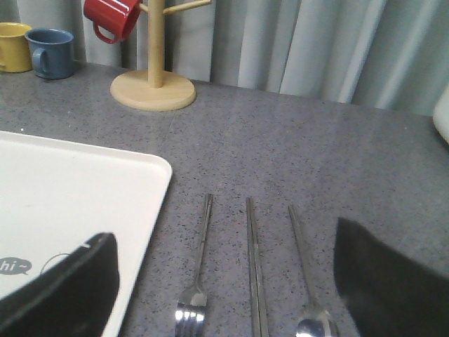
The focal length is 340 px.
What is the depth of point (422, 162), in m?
0.545
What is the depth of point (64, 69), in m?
0.615
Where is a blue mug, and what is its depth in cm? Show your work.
Position in the image: (50, 45)
Opposite edges: (49, 28), (50, 78)
Size in the image = sqrt((50 - 49)^2 + (78 - 28)^2) = 50 px
Real size: about 9.0 cm
Distance from the camera = focal length * real size / size in the image = 340 * 9.0 / 50 = 61.2 cm
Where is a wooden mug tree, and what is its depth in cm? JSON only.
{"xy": [156, 89], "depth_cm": 60.6}
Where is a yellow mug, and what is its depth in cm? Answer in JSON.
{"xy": [15, 50], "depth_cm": 59.2}
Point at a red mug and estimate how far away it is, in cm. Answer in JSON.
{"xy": [116, 15], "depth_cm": 52.0}
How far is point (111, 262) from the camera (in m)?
0.107
